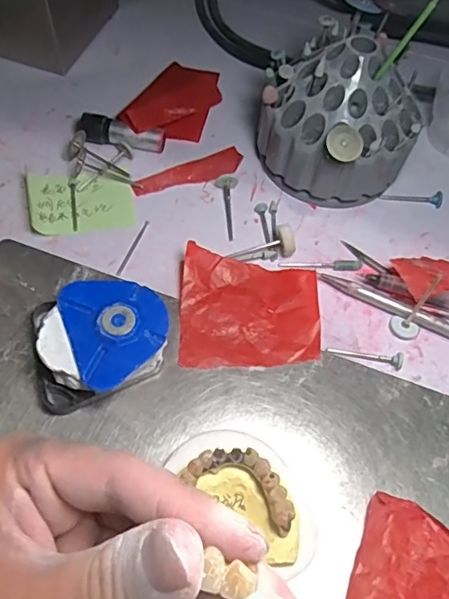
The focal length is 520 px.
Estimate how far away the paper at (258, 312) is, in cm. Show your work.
Edges: (179, 304), (319, 305)
Physical size ≈ 8.3 cm
Size in pixels = sqrt((319 - 179)^2 + (305 - 304)^2) = 140 px
Distance from the camera = focal length * physical size / size in pixels = 520 * 8.3 / 140 = 30.8 cm
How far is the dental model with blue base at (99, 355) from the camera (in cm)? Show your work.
Edges: (34, 341), (167, 341)
Physical size ≈ 7.3 cm
Size in pixels = 167 - 34 = 133 px
Distance from the camera = focal length * physical size / size in pixels = 520 * 7.3 / 133 = 28.5 cm
